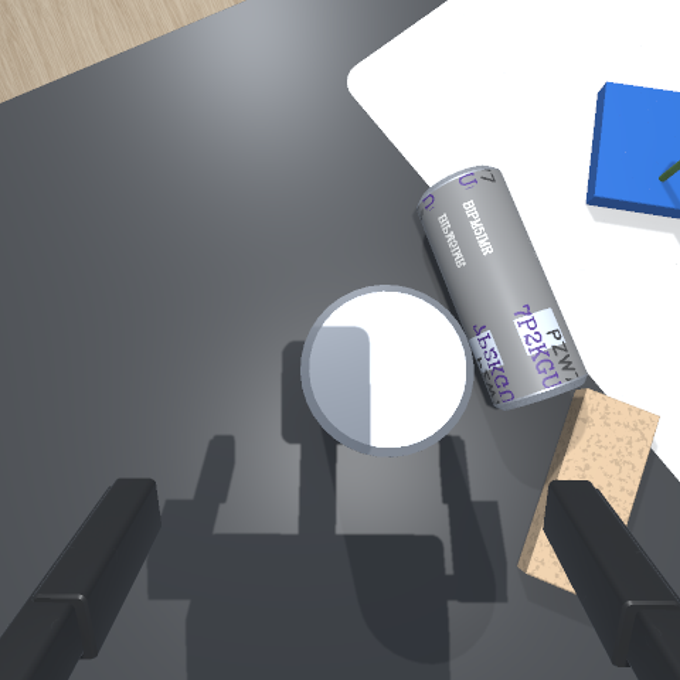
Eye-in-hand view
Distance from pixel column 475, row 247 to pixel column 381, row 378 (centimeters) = 11
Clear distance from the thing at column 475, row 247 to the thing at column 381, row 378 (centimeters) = 2
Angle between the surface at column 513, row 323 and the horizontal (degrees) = 18
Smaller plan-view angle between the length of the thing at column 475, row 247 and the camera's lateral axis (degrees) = 71
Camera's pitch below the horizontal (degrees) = 81
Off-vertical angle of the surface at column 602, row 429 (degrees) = 90
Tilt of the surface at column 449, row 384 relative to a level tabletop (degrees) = 0
